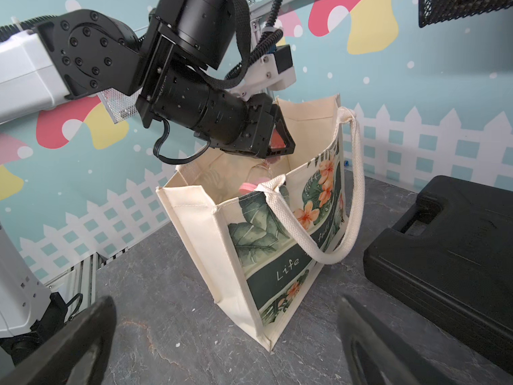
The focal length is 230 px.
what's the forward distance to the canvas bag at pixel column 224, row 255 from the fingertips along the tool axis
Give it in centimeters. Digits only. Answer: 13.7
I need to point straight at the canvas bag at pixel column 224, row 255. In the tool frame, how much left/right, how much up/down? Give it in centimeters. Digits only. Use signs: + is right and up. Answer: [-0.5, -9.7]
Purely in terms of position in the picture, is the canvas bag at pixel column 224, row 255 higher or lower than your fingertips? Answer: higher
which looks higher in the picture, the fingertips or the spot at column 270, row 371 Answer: the fingertips
